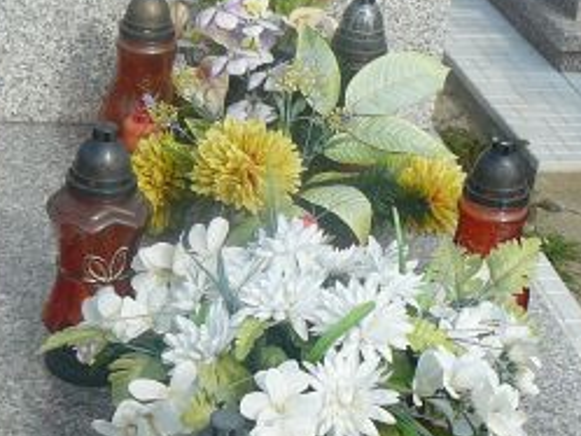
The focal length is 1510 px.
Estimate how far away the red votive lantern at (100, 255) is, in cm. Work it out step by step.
Edge pixels: (115, 128), (52, 373)
Actual size ≈ 34.3 cm
Apparent size = sqrt((115 - 52)^2 + (373 - 128)^2) = 253 px
Depth = focal length * actual size / apparent size = 1510 * 34.3 / 253 = 204.7 cm
